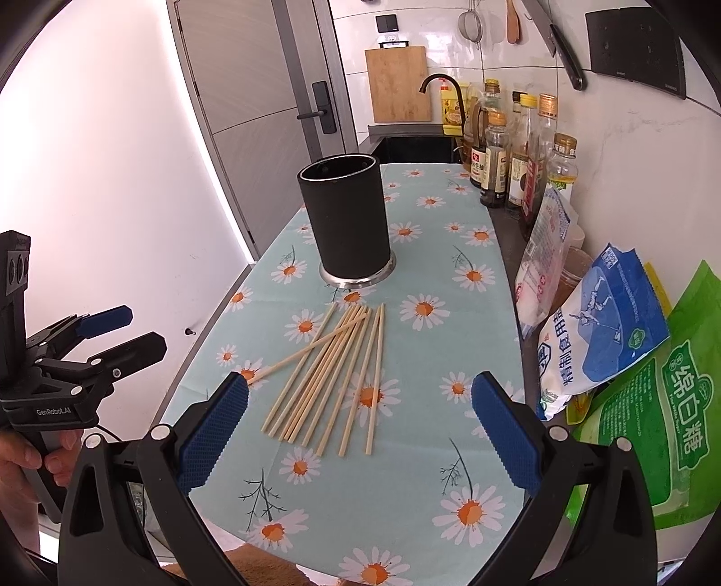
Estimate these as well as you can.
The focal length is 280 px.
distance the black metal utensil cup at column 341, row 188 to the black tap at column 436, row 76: 84.9 cm.
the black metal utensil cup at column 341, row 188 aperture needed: 9.9 cm.
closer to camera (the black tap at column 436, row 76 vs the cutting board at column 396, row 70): The black tap.
